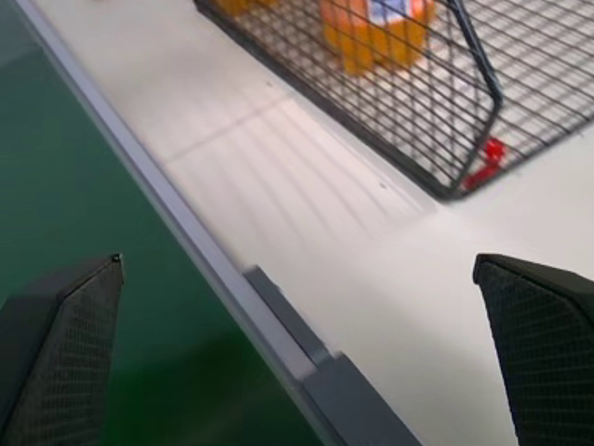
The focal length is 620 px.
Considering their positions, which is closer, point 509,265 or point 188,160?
point 509,265

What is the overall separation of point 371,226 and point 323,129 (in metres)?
0.07

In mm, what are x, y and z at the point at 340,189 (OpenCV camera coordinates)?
(20, -15, 286)

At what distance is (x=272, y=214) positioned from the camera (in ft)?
0.93

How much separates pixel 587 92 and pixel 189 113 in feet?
0.66

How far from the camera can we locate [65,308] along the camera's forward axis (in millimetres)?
75

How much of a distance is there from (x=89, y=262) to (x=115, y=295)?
1.1cm

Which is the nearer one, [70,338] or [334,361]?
[70,338]

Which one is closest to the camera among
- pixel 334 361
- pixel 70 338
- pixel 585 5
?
pixel 70 338

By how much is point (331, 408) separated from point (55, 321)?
0.261 ft

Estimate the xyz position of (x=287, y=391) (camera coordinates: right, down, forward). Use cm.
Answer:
(-0.2, 3.8, 13.9)

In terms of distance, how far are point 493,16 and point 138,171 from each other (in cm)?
25.0

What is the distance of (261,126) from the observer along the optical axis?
325 mm

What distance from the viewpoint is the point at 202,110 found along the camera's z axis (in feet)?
1.13

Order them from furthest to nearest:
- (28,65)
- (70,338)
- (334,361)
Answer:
(28,65), (334,361), (70,338)

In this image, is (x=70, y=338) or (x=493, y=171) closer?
(x=70, y=338)

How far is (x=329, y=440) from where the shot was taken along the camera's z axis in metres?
0.13

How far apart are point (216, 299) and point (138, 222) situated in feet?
0.12

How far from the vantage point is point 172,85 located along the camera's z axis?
0.36m

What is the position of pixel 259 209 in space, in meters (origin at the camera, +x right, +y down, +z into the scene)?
(-0.018, -0.006, 0.287)

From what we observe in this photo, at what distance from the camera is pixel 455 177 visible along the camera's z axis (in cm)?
27.6

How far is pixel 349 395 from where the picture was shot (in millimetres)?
138

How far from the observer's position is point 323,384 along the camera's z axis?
14.0cm
